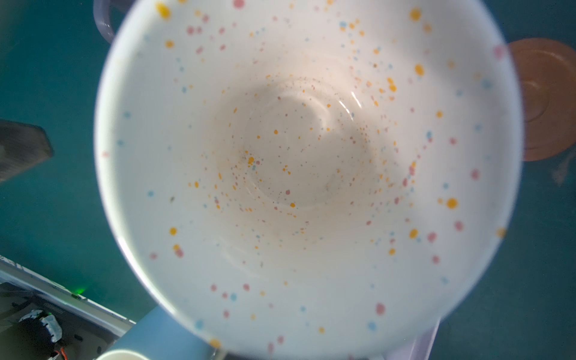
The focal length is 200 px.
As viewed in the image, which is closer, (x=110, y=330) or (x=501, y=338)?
(x=501, y=338)

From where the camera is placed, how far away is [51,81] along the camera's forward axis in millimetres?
281

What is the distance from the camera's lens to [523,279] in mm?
210

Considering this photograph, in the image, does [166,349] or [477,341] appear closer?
[166,349]

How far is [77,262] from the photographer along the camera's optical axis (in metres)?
0.284

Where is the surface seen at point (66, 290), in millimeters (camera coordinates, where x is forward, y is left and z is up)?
(289, 318, -167)

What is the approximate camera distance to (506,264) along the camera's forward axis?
0.696 ft

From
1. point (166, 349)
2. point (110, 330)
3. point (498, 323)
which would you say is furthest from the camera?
point (110, 330)

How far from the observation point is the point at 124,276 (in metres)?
0.275

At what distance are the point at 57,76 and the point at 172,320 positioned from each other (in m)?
0.341

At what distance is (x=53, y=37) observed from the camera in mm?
278

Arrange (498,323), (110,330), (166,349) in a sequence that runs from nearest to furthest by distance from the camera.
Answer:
(166,349)
(498,323)
(110,330)

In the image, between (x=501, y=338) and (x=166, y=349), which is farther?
(x=501, y=338)

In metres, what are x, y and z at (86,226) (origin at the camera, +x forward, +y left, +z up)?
(0.280, 0.281, -0.079)

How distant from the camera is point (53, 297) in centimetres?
28.6

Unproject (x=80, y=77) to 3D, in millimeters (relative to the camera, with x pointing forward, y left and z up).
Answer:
(274, 283, 112)

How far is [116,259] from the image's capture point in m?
0.276

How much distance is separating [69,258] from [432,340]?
1.543ft

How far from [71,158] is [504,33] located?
53.9 centimetres

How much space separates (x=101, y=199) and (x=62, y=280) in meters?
0.130

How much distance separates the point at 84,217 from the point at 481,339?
0.505 metres

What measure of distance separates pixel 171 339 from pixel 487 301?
314 millimetres

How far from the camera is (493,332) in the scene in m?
0.216
